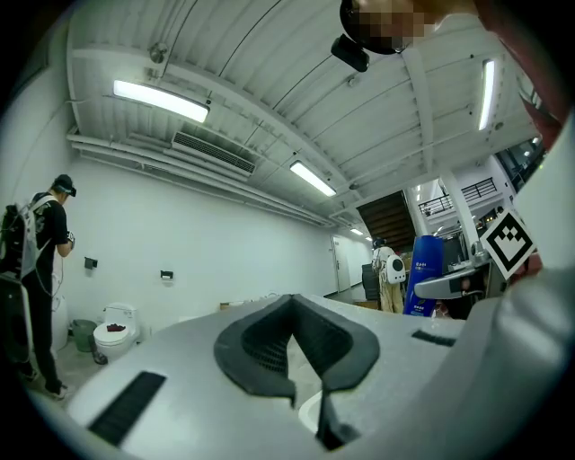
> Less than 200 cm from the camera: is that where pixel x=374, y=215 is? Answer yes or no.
No
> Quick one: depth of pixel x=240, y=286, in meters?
2.193 m
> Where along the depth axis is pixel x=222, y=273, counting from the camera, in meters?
2.048 m
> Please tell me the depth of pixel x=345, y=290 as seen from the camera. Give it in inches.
182.7 in
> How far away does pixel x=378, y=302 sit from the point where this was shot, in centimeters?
211.8 cm
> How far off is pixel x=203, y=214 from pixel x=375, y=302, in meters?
3.942 m
